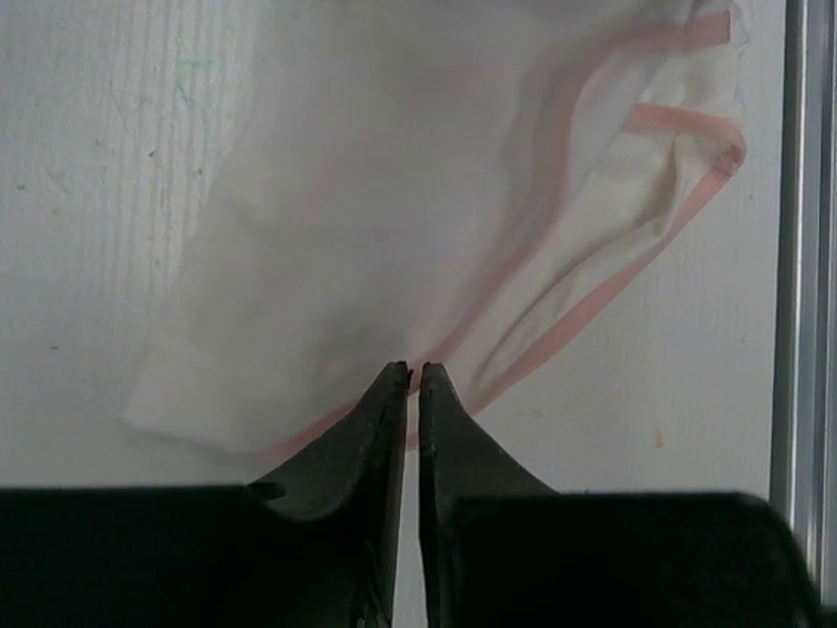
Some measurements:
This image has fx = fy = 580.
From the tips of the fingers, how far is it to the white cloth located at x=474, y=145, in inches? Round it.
3 inches
